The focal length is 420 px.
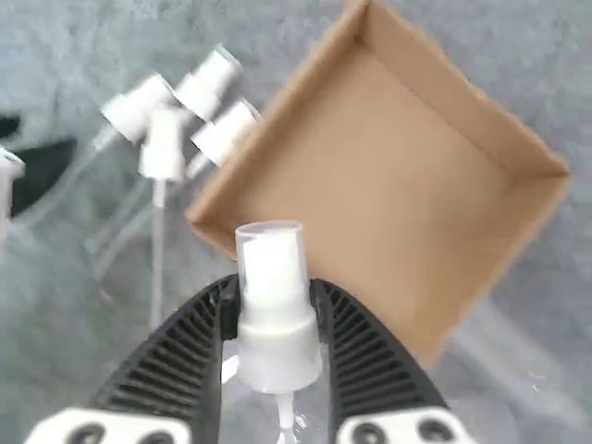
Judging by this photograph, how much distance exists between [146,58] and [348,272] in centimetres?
19.3

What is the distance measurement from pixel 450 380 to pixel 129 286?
22.3 cm

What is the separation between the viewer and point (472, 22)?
278 millimetres

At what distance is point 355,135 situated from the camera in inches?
11.12

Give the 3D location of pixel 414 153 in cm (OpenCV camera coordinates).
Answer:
(7.5, -4.7, 28.5)

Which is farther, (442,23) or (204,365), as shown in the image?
(442,23)

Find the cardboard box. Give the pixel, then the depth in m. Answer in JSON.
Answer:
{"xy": [399, 177], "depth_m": 0.285}

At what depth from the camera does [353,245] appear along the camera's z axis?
286 millimetres

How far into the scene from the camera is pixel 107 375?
0.276 m

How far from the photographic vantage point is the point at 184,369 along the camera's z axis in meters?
0.092

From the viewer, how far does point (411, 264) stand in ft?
0.943

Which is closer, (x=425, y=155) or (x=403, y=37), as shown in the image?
(x=403, y=37)

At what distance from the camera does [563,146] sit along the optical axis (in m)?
0.281

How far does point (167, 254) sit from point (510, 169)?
23.7 centimetres

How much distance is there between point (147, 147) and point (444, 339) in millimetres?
206

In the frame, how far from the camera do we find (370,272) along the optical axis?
0.941 feet

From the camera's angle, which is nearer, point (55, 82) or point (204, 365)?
point (204, 365)

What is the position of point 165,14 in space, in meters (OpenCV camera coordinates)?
(-0.091, -0.135, 0.272)
